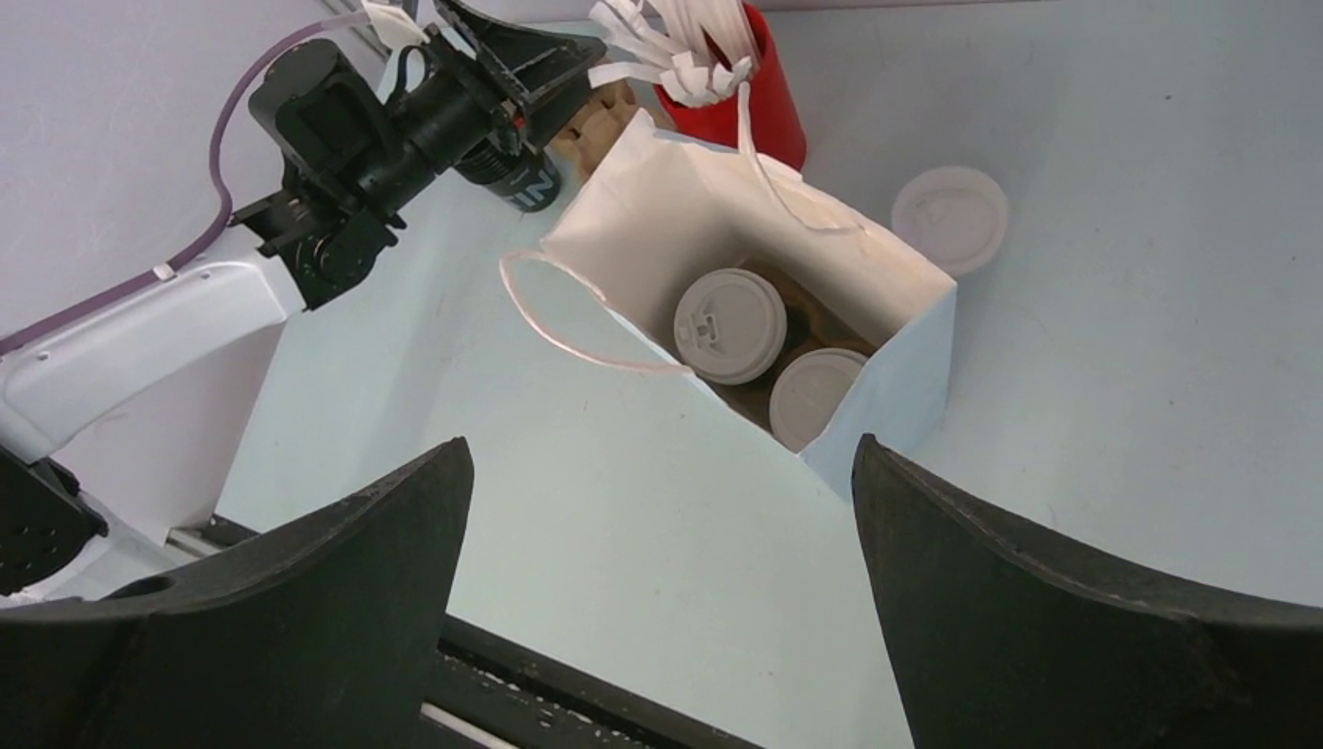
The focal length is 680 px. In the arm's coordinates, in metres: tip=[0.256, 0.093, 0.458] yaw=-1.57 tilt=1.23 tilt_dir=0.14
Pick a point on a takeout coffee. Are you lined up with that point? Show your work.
Takeout coffee: pixel (727, 326)
Where the gripper would land if lowered straight down: (863, 550)
Offset right in the image ≈ -0.078 m
Offset up in the image ≈ 0.165 m
Image right, in the arm's axes = (cos(yaw), sin(yaw)) = (cos(-1.57), sin(-1.57)) = (0.001, -1.000)
Image up, in the arm's axes = (-sin(yaw), cos(yaw)) = (1.000, 0.001)
Move = offset right × image right + offset up × image up = -0.078 × (0.001, -1.000) + 0.165 × (1.000, 0.001) = (0.165, 0.078) m
Target = tip + move = (0.256, 0.093) + (0.165, 0.078) = (0.421, 0.171) m
Distance to move = √(0.165² + 0.078²) = 0.183 m
Lined up (within 0.02 m)? 0.183 ≥ 0.02, so no
